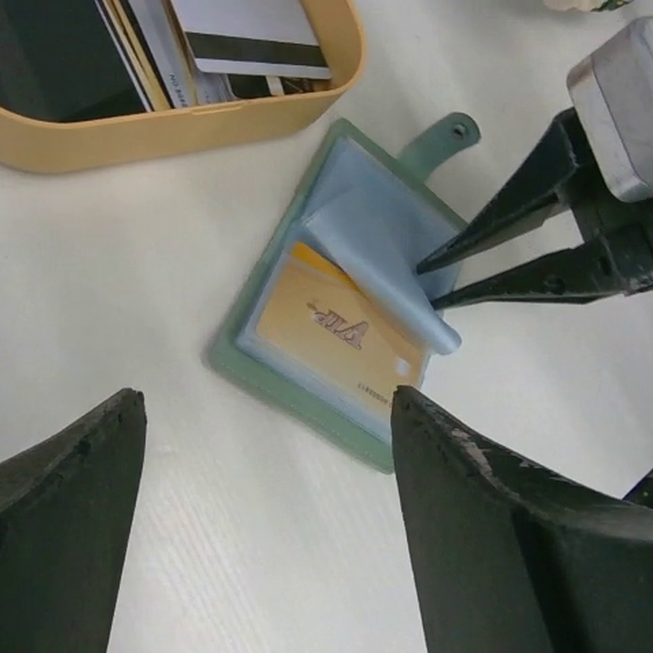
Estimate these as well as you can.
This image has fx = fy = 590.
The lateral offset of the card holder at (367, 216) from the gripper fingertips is 0.05 m to the right.
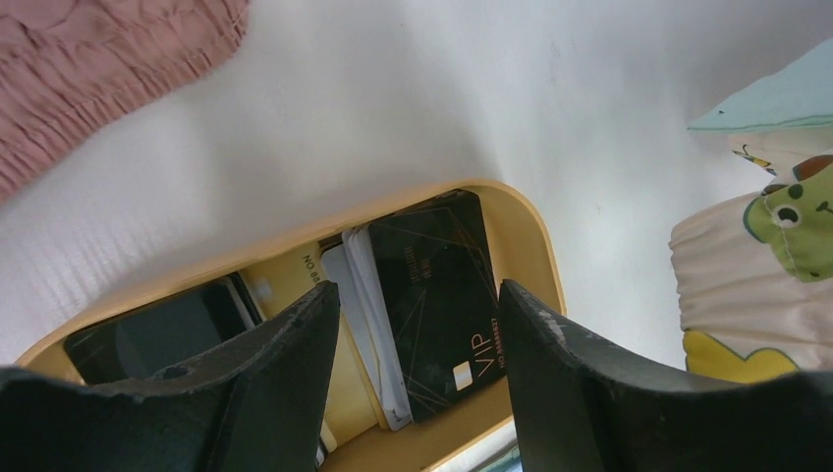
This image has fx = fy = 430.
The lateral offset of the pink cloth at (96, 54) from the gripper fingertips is 0.09 m to the left.
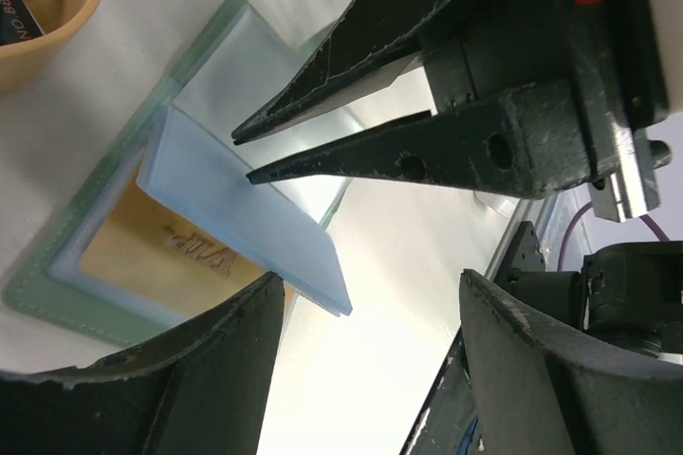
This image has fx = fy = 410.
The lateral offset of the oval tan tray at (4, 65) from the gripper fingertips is 0.09 m to the left.
